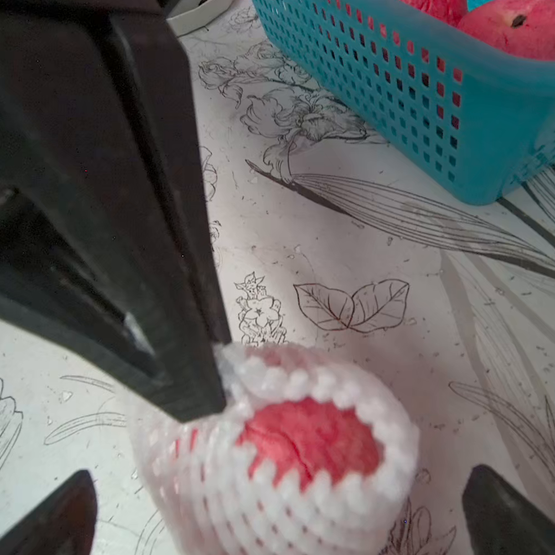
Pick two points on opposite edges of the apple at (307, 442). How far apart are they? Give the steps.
True span ≈ 2.7 cm
Endpoints: (256, 453), (371, 430)
Span in the image = √((371 − 256)² + (453 − 430)²) = 117 px
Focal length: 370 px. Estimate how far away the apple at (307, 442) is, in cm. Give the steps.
Depth = focal length × true span / span in the image = 370 × 2.7 / 117 = 8.5 cm
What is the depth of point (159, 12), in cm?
7.8
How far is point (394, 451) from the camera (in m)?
0.085
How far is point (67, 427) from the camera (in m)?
0.203
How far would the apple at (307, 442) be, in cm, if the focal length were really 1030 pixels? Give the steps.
Depth = focal length × true span / span in the image = 1030 × 2.7 / 117 = 23.8 cm
